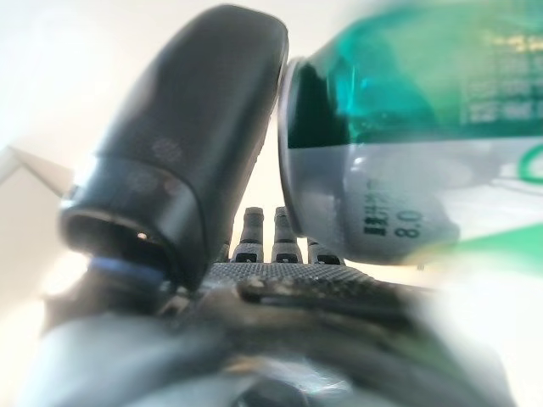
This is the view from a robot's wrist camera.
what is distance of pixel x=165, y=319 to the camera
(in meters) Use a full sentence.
From where the picture was taken, pixel x=165, y=319 is about 0.053 m away.

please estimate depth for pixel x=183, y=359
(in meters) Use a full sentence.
The z-distance from the camera to pixel x=183, y=359 is 0.048 m.

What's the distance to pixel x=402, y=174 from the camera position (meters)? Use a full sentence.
Measured from the camera, pixel x=402, y=174 is 0.067 m away.

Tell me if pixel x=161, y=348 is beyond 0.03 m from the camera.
Yes

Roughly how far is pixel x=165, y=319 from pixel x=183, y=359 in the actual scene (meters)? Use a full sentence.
The estimated distance from pixel x=183, y=359 to pixel x=165, y=319 is 0.009 m.

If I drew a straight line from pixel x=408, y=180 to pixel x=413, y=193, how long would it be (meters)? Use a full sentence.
Pixel x=413, y=193 lies at a distance from pixel x=408, y=180 of about 0.004 m.

